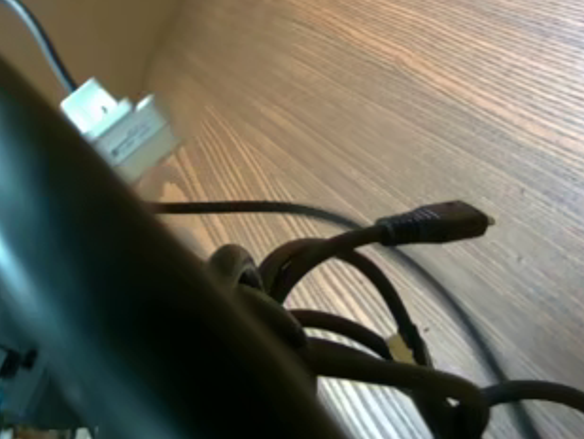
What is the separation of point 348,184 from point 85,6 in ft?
1.701

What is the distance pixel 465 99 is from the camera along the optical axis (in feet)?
1.230

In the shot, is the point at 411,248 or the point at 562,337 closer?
the point at 562,337

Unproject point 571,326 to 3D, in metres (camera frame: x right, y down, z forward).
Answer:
(0.120, 0.047, 0.300)

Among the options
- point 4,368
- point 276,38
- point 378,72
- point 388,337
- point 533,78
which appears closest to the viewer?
point 4,368

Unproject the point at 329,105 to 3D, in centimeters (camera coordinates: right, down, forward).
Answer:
(2.6, -8.7, 47.7)

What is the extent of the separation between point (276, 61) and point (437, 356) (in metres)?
0.308

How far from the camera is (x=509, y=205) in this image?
33.8cm

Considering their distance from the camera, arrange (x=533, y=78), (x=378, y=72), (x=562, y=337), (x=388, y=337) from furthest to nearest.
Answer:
(x=378, y=72) → (x=388, y=337) → (x=533, y=78) → (x=562, y=337)

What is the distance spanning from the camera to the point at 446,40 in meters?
0.397

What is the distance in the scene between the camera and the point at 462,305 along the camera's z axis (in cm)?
34.7

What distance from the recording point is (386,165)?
16.33 inches

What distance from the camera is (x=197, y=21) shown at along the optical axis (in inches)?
28.42

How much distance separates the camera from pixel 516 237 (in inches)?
13.04

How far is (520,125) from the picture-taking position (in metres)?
0.344

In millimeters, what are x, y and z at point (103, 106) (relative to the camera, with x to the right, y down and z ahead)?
(-78, -47, 244)

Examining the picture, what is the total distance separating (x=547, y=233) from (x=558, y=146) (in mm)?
43

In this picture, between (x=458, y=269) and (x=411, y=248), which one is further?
(x=411, y=248)

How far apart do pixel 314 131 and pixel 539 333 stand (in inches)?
9.14

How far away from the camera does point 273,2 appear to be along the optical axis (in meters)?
0.585

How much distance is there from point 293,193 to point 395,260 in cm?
12.6

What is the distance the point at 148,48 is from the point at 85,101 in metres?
0.622
